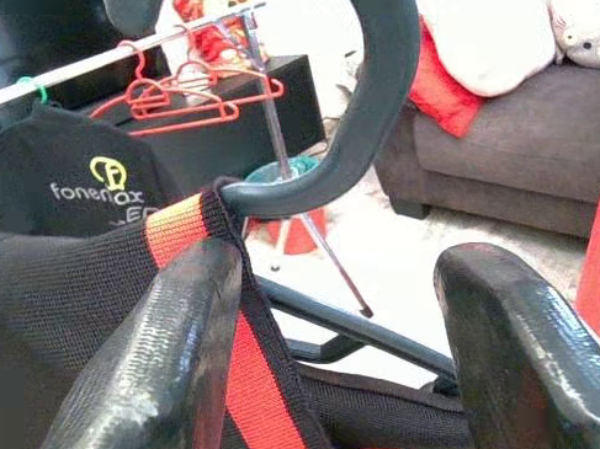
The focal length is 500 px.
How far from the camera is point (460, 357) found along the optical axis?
0.294 ft

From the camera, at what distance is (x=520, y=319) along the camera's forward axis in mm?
68

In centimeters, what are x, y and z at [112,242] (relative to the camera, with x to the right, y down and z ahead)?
(-4.6, 0.4, 12.1)

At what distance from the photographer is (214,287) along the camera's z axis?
0.255ft

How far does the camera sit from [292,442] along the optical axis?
12.8 centimetres

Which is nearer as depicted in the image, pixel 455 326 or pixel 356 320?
pixel 455 326

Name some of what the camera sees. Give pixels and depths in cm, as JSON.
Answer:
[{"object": "hook", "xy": [368, 73], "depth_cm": 8.8}]

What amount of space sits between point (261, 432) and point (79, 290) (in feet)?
0.196

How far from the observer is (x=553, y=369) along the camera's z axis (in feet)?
0.195

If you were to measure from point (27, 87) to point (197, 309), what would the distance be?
90.6 centimetres

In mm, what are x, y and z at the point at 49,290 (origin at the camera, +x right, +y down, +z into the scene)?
(-65, 17, 128)

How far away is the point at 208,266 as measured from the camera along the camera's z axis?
85 mm

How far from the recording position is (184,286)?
0.074m

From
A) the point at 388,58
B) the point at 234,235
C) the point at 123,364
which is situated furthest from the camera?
the point at 234,235

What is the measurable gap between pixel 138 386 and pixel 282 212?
2.32 inches

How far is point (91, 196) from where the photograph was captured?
89.8 cm

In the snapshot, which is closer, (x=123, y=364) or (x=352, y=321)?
(x=123, y=364)

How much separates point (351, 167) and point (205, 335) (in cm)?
4.7
